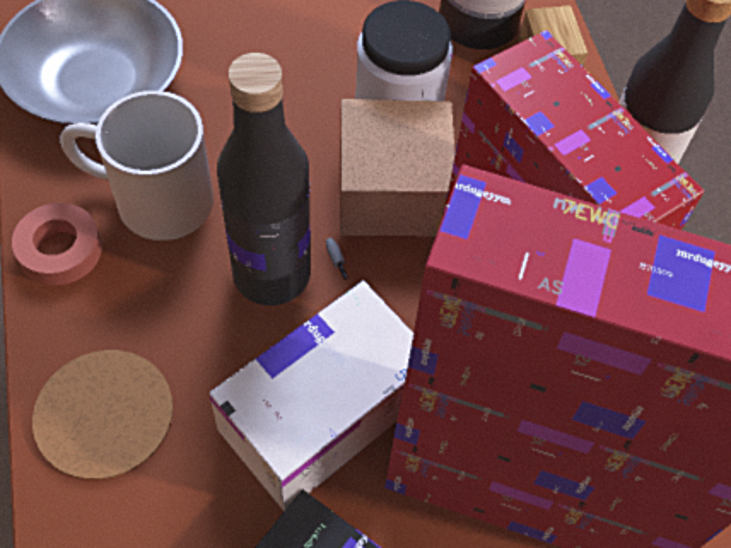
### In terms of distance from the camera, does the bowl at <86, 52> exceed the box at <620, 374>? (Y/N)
Y

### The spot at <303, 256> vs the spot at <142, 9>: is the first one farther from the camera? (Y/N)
N

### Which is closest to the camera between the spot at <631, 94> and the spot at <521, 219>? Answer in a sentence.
The spot at <521, 219> is the nearer one.

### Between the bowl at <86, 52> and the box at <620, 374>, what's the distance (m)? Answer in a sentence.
It comes to 0.599m.

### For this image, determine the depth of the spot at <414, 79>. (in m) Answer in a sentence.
The camera is 0.759m from the spot at <414, 79>.

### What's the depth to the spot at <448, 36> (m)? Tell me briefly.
Looks like 0.759m.

